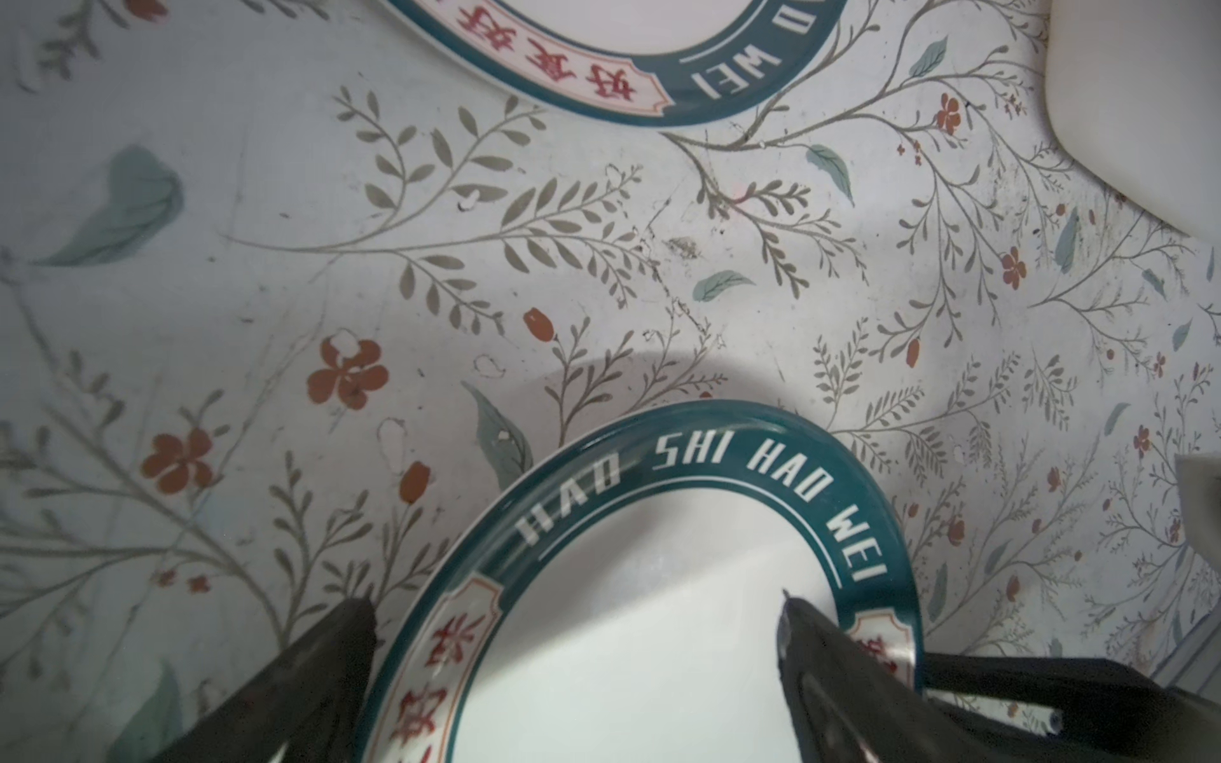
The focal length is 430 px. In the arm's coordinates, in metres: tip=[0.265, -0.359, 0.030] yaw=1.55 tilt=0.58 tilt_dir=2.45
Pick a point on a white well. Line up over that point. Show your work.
White well: at (575, 604)
Where the gripper would land: (555, 580)
Offset right in the picture: about 0.006 m
Offset up in the picture: about -0.008 m
Picture right, in the arm's axes = (cos(yaw), sin(yaw)) = (cos(1.55), sin(1.55)) = (0.021, 1.000)
Picture up, in the arm's axes = (-sin(yaw), cos(yaw)) = (-1.000, 0.021)
Move = offset right * picture right + offset up * picture up = 0.006 * (0.021, 1.000) + (-0.008) * (-1.000, 0.021) = (0.008, 0.006) m
Goal = tip + move = (0.265, -0.359) + (0.008, 0.006) = (0.273, -0.353) m
Length of the move = sqrt(0.008^2 + 0.006^2) = 0.010 m
Lined up before the move (within 0.02 m)? 0.010 < 0.02, so yes
